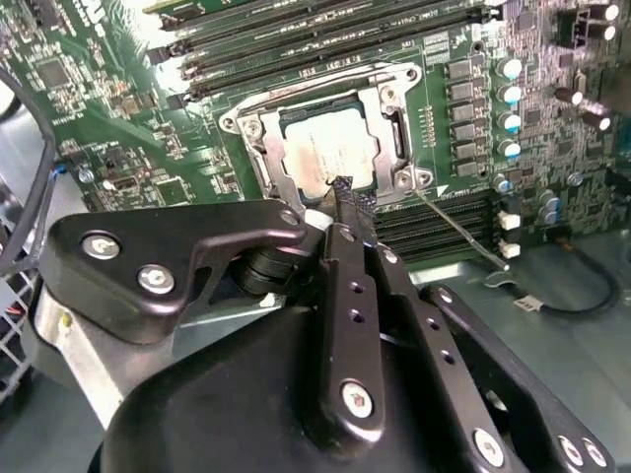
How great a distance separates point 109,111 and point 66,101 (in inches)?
0.85

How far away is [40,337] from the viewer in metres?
0.077

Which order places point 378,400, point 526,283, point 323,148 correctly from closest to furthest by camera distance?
point 378,400, point 323,148, point 526,283

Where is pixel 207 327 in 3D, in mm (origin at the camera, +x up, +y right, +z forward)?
(-62, -70, 259)

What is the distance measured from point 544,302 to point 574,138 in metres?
0.088

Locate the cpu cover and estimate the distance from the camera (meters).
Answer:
(387, 115), 0.197 meters

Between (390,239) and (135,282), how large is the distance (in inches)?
7.26

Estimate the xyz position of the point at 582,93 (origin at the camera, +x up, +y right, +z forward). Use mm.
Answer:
(69, 131, 188)

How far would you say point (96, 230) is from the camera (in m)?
0.073

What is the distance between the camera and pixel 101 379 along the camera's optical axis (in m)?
0.065

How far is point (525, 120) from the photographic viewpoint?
19.9cm

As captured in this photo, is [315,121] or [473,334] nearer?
[473,334]

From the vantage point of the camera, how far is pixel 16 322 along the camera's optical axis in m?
0.233

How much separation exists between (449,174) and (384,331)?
140 millimetres

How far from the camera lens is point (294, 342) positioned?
0.253ft

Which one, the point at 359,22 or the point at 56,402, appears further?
the point at 56,402

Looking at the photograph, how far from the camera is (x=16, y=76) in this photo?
189 millimetres

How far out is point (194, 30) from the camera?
17.3 cm
